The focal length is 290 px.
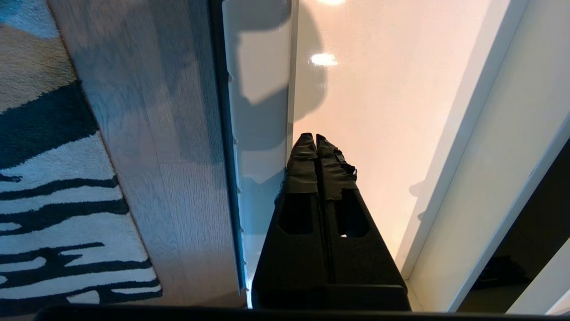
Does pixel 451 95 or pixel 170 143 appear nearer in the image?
pixel 451 95

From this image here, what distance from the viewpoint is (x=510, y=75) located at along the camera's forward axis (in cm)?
22.9

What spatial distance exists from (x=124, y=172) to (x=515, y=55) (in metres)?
0.61

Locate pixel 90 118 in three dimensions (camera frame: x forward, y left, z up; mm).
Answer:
(486, 336, 75)

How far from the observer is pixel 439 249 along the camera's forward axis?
0.32 metres

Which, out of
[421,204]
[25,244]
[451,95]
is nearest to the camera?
[451,95]

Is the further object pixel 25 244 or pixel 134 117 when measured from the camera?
pixel 25 244

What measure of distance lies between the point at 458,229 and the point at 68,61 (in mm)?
574

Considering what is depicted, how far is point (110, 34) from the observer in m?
0.43

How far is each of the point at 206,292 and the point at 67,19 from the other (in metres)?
0.70

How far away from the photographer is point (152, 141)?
53.3 centimetres

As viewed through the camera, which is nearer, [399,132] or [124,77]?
[399,132]

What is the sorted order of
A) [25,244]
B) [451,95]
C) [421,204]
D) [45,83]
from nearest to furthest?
[451,95] < [421,204] < [45,83] < [25,244]

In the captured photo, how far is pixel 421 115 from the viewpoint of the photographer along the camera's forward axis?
24.5cm

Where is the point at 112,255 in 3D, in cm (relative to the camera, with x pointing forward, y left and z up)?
(66.0, 40.5, -21.6)

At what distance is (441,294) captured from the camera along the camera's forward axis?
317mm

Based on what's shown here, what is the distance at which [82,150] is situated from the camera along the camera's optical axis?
0.51 meters

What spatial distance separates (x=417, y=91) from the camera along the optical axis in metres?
0.23

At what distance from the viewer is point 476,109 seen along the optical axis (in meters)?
0.26

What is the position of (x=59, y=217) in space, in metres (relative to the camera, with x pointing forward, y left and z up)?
(0.581, 0.466, -0.113)

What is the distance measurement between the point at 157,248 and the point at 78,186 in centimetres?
22.6

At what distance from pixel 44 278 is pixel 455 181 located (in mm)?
859

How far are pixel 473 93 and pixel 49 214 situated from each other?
73.7 centimetres
